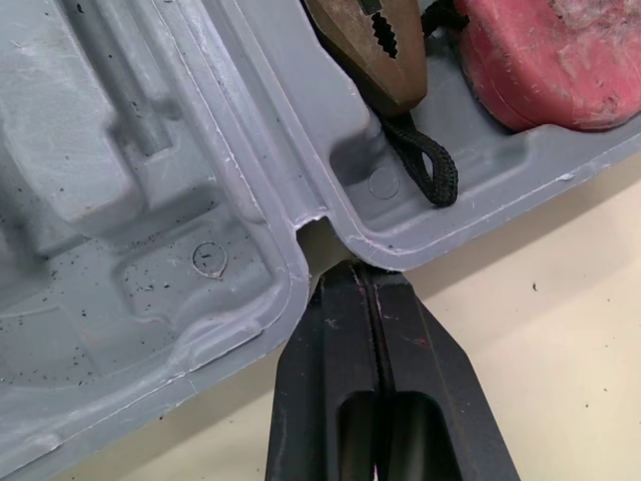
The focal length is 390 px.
Operator: Give the depth of the point at <473, 326> relative to the camera.
Robot: 10.7 centimetres
Operator: Quick one: the point at <407, 315> nearer the lens than the point at <140, 320>? (yes/no)
Robot: yes
Operator: For this image, determine the depth of the point at <457, 32>.
Robot: 9.5 centimetres
